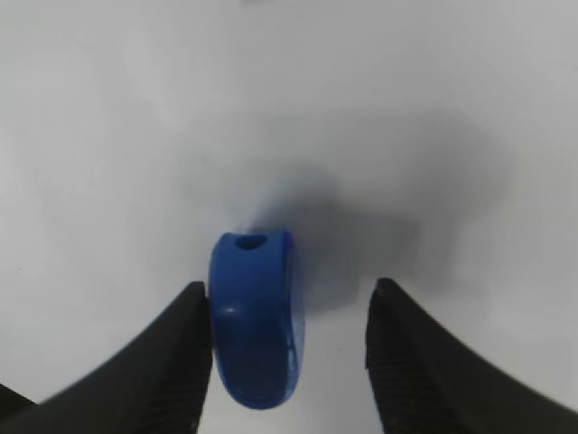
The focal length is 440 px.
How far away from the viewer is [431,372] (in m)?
0.076

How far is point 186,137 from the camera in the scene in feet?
0.392

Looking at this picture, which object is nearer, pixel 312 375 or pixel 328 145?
pixel 328 145

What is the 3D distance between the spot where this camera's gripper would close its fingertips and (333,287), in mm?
22

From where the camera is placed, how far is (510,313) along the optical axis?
0.137m

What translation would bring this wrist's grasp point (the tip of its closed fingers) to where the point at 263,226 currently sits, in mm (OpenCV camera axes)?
(-7, -18, 8)

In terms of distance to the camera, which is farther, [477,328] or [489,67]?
[477,328]

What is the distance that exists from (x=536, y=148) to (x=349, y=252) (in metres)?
0.057

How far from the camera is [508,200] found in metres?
0.122

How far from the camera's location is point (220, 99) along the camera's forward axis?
0.376ft

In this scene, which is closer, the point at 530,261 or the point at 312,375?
the point at 530,261

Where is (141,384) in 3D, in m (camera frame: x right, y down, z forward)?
(-0.024, 0.030, 0.072)

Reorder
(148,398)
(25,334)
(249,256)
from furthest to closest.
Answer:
(25,334)
(249,256)
(148,398)

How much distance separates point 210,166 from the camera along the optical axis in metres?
0.123

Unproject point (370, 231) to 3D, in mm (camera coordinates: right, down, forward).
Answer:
(23, 9, 128)

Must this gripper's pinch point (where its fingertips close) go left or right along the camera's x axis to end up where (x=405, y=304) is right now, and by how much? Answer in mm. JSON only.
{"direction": "right", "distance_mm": 27}

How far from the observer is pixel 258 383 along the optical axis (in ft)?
0.349

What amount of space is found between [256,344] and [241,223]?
39 millimetres

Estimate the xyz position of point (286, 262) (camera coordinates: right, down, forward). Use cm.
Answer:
(-0.1, 1.5, 10.7)

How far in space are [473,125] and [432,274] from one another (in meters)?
0.046

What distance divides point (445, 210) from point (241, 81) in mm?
66

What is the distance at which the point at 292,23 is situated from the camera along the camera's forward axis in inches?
4.18

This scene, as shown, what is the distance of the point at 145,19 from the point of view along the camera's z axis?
0.108 m

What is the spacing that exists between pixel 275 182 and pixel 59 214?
2.58 inches

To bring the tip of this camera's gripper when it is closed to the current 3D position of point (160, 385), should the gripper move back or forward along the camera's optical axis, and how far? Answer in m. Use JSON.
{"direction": "back", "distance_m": 0.044}

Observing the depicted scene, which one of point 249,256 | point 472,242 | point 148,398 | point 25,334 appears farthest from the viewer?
point 25,334
